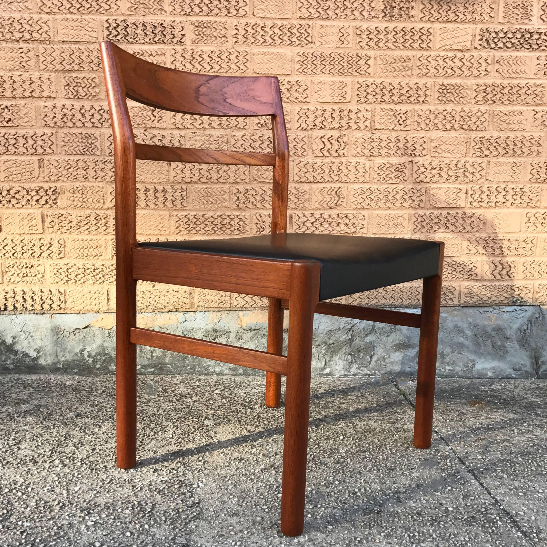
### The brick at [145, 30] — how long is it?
I'd guess 0.20 meters.

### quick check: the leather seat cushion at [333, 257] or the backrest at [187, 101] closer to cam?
That would be the leather seat cushion.

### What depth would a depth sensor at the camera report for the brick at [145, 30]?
About 2.14 meters.

